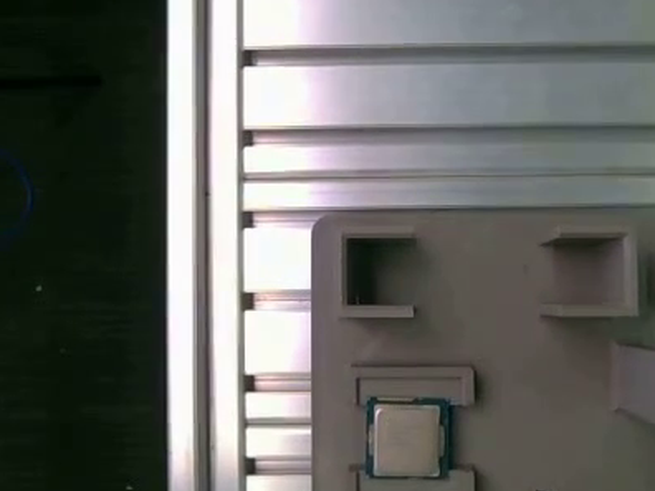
pixel 60,227 vs pixel 376,485 depth delta = 93.8cm
pixel 574,138 camera depth = 31.2cm
viewer distance to pixel 415,157 = 32.0cm
pixel 631,179 depth (from camera) = 30.7cm
distance from pixel 111,195 to pixel 0,386 = 39.5cm
pixel 0,386 camera distance = 121.7cm
